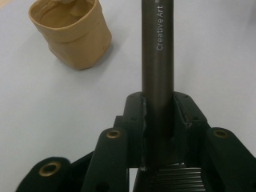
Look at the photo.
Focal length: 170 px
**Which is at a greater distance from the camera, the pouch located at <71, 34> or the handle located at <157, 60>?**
pouch

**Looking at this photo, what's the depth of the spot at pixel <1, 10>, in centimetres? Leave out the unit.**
30.6

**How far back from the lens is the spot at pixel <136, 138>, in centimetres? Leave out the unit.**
7.1

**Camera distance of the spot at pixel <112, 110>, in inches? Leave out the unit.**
8.8

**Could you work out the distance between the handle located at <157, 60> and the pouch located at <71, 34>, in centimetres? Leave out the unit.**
14.2

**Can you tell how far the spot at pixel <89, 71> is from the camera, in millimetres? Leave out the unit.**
250

